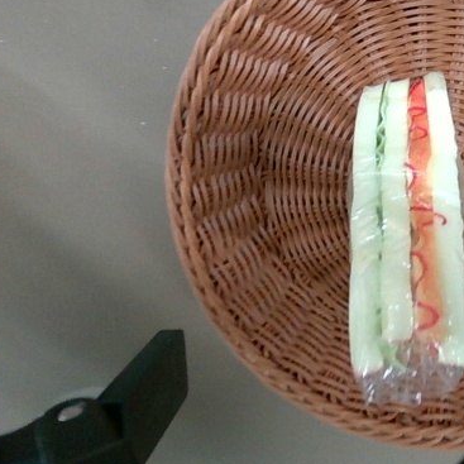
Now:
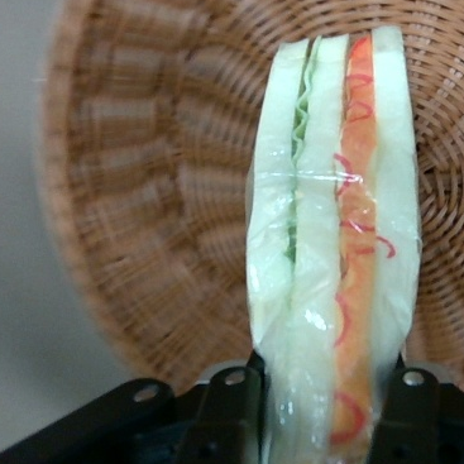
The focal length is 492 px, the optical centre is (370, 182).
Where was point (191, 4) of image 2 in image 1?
[278, 57]
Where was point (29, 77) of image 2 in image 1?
[138, 121]
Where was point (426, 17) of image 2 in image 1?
[463, 56]
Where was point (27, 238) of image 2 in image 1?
[132, 254]
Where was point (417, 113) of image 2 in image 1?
[460, 130]
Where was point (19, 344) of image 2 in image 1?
[124, 347]
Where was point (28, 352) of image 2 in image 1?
[132, 353]
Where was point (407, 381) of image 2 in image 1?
on the gripper
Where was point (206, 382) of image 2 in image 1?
on the gripper
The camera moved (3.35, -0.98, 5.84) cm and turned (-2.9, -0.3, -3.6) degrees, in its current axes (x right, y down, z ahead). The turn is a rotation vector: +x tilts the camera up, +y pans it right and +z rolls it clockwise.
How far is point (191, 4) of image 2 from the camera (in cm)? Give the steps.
Same point in image 1: (278, 57)
Lens distortion: small
With the camera's turn undone = (278, 57) rotated by (2.9, 0.3, 3.6) degrees = (288, 25)
Shift in x = 288 − 191 = 97 px
Pixels from centre = 288 − 370 = -82 px
Depth = (focal length × move right − pixels from centre × move ahead) ÷ shift = (492 × 3.35 − (-82) × 5.84) ÷ 97 = (1648.2 − (-478.88)) ÷ 97 = 2127.08 ÷ 97 = 21.9 cm
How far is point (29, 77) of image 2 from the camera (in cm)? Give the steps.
Same point in image 1: (138, 121)
Lens distortion: small
With the camera's turn undone = (138, 121) rotated by (2.9, 0.3, 3.6) degrees = (144, 81)
Shift in x = 144 − 29 = 115 px
Pixels from centre = 144 − 370 = -226 px
Depth = (focal length × move right − pixels from centre × move ahead) ÷ shift = (492 × 3.35 − (-226) × 5.84) ÷ 115 = (1648.2 − (-1319.84)) ÷ 115 = 2968.04 ÷ 115 = 25.8 cm
